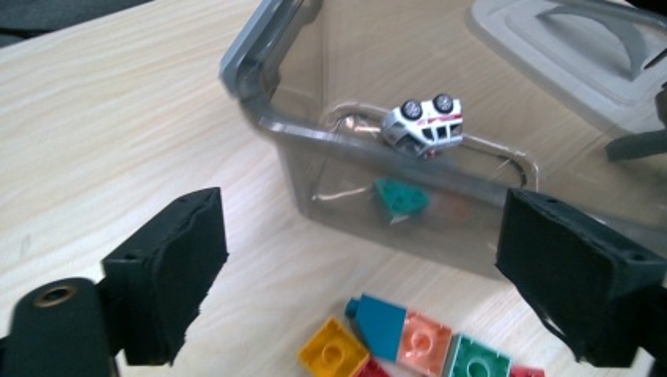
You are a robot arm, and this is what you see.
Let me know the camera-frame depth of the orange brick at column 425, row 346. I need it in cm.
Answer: 20.9 centimetres
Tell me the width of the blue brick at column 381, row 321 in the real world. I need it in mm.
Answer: 28 millimetres
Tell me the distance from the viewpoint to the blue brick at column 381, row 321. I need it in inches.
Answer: 8.0 inches
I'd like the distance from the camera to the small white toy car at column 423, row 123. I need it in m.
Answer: 0.264 metres
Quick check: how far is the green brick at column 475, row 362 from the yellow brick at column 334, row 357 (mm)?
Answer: 82 millimetres
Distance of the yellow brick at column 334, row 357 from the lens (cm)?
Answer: 20.3 centimetres
